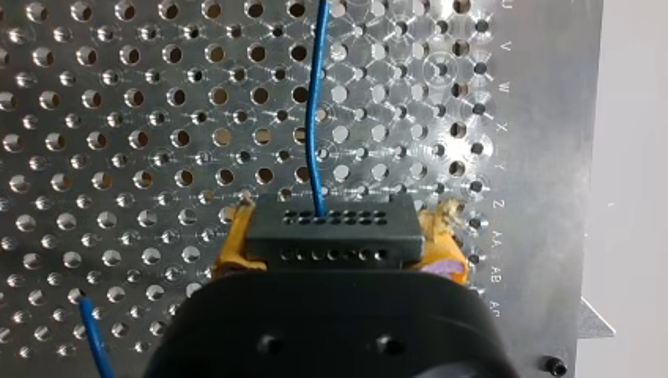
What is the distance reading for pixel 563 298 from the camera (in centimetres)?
26.5

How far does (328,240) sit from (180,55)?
0.527 ft

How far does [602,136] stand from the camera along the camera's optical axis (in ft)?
0.84

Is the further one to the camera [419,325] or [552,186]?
[552,186]

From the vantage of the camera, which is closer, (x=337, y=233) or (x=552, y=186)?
(x=337, y=233)

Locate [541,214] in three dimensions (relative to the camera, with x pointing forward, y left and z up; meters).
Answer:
(0.255, -0.113, -0.011)

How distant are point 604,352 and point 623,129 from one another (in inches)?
5.31

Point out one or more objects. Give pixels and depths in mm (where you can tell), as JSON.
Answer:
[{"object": "black connector", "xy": [330, 229], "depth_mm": 112}, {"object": "blue cable", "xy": [312, 118]}]

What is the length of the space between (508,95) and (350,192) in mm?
95

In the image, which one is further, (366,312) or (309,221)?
(309,221)

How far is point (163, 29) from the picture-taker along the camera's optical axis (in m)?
0.23

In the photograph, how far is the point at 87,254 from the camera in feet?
0.80

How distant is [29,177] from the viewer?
0.770 feet

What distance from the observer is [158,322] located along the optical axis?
0.25 m

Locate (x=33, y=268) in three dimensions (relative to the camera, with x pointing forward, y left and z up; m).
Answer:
(0.243, 0.153, -0.038)

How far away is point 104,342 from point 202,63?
6.12 inches

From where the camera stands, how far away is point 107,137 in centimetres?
23.3

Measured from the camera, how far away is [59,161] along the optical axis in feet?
0.77
